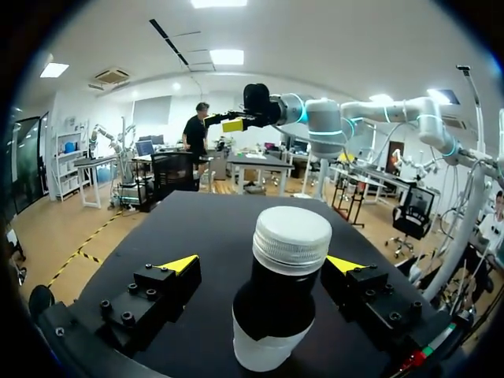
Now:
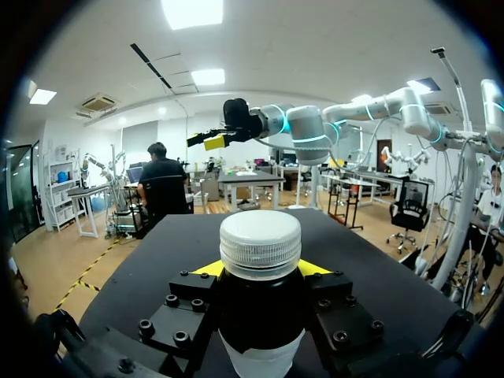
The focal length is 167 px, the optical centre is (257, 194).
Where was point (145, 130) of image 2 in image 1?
[157, 104]
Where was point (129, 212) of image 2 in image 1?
[134, 184]
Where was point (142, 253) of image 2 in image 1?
[149, 228]
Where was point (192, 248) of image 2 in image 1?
[199, 226]
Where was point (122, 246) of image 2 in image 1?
[125, 217]
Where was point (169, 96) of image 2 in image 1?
[185, 72]
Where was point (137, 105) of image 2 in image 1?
[151, 80]
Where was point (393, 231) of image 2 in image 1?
[393, 235]
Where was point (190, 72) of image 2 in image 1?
[209, 51]
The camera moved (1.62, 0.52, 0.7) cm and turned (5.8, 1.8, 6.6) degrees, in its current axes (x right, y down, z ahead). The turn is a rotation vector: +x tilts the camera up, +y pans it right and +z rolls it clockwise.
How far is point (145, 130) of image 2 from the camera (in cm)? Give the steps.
In image 1: (157, 104)
Lens distortion: too large to triangulate
Depth ≈ 359.9 cm
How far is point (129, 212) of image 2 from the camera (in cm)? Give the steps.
In image 1: (134, 184)
Lens distortion: too large to triangulate
Depth ≈ 223.3 cm
